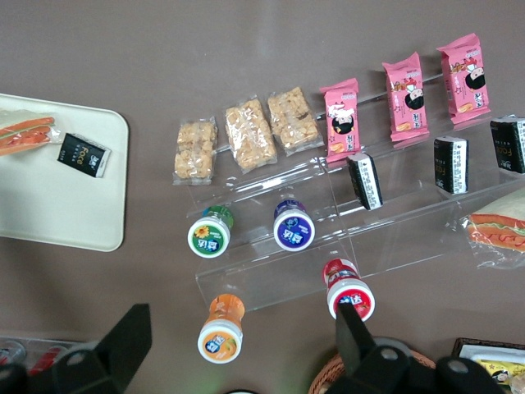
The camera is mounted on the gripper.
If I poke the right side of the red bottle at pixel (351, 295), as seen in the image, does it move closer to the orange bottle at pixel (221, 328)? yes
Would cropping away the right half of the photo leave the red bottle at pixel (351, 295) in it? no
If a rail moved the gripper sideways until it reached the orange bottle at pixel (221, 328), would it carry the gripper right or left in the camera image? left
